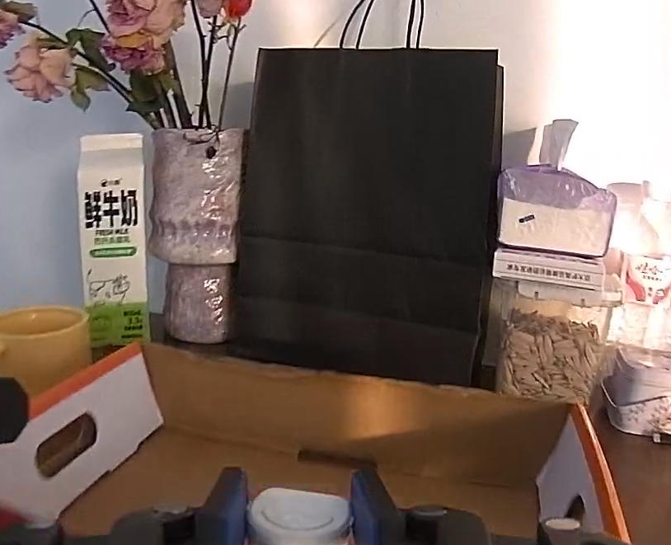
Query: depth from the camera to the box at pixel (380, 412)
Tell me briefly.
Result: The depth of the box at pixel (380, 412) is 423 millimetres.
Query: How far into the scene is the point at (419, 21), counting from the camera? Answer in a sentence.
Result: The distance from the camera to the point at (419, 21) comes out to 642 millimetres.
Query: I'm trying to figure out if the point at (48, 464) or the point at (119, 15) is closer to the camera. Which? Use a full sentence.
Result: For the point at (48, 464) versus the point at (119, 15), closer to the camera is the point at (48, 464).
